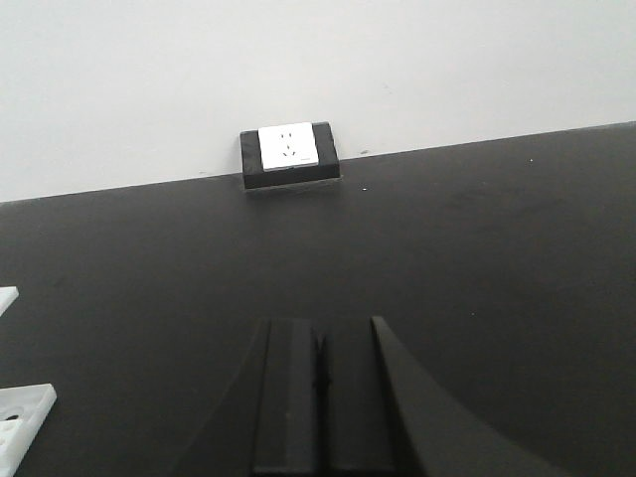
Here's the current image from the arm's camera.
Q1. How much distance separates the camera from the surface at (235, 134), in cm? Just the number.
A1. 79.4

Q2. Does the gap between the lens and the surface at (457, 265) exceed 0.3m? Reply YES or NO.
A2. YES

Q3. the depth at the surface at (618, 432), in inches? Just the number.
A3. 11.1

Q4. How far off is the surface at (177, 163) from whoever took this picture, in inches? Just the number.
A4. 31.6

